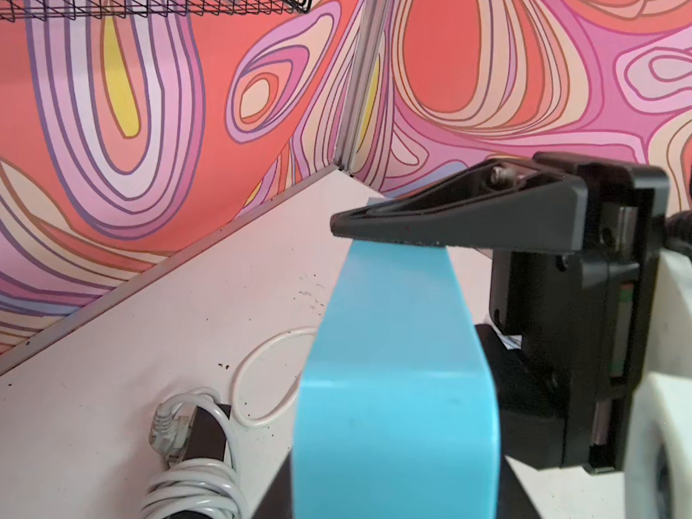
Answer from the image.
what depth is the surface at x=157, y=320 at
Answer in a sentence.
The distance from the camera to the surface at x=157, y=320 is 54.3cm.
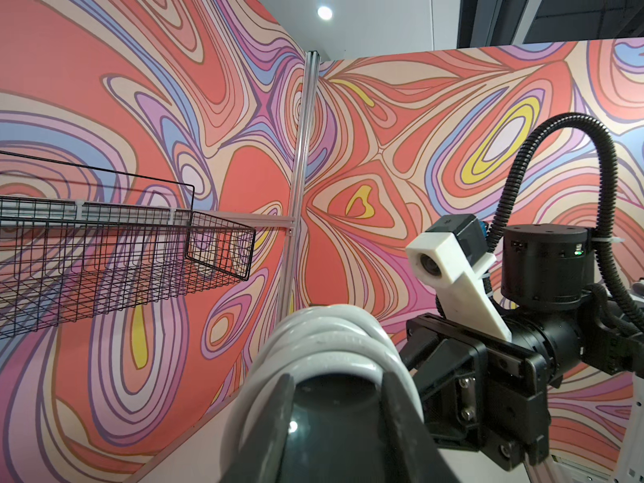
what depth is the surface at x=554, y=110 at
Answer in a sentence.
The distance from the camera to the surface at x=554, y=110 is 61.4cm.
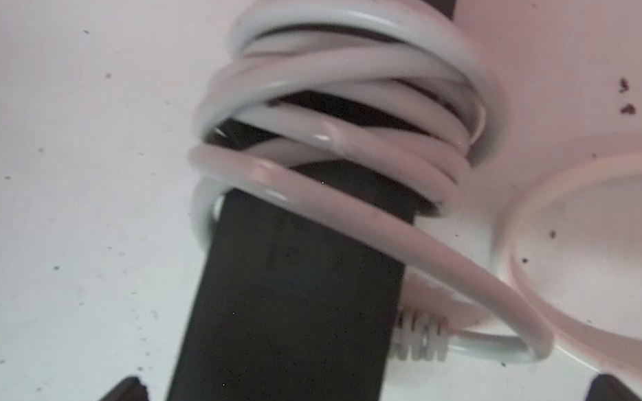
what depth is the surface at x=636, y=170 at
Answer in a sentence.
The distance from the camera to the surface at x=636, y=170 is 14.9cm.
